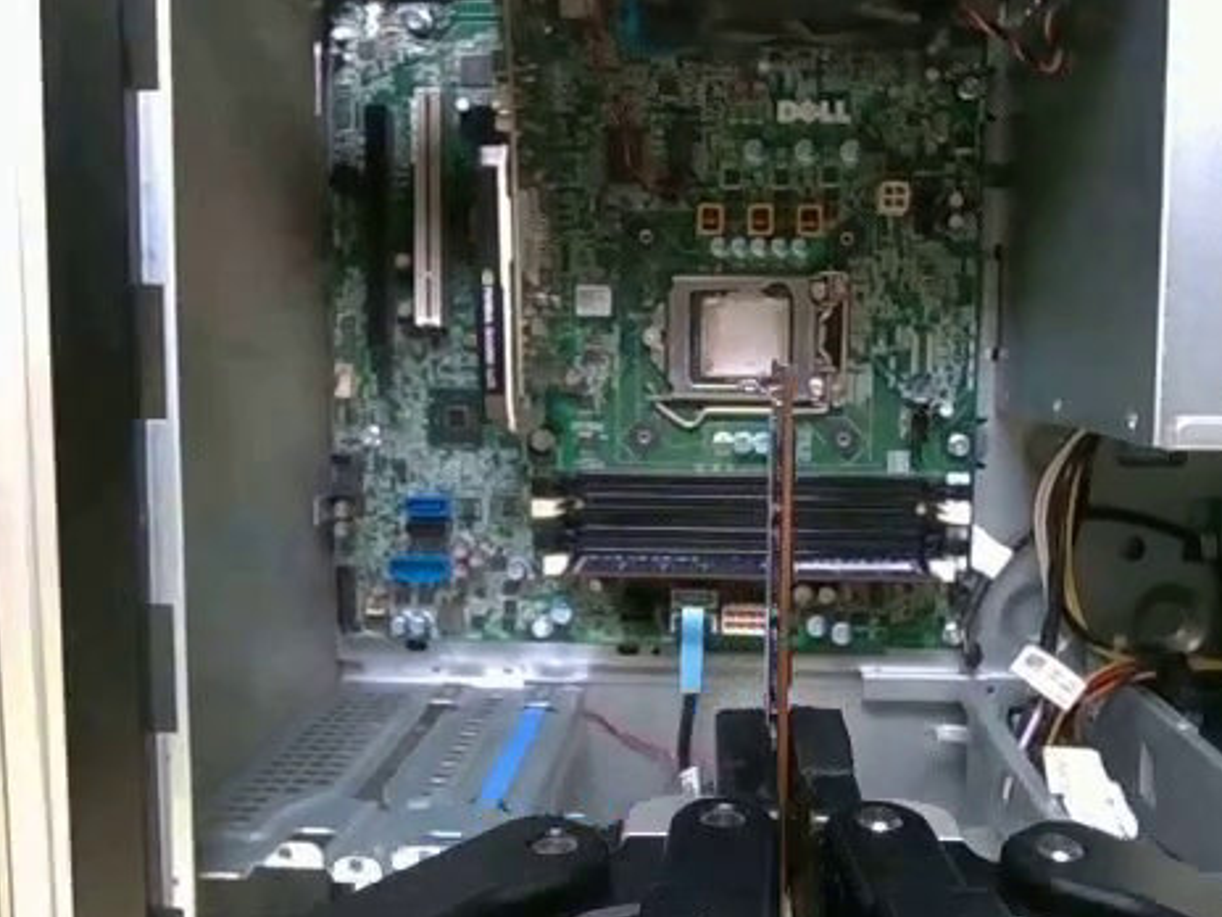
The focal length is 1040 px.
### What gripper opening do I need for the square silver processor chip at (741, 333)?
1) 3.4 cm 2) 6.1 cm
1)

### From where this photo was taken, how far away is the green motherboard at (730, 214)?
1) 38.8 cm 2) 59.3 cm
1)

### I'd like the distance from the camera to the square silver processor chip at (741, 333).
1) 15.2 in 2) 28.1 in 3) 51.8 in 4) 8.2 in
1)

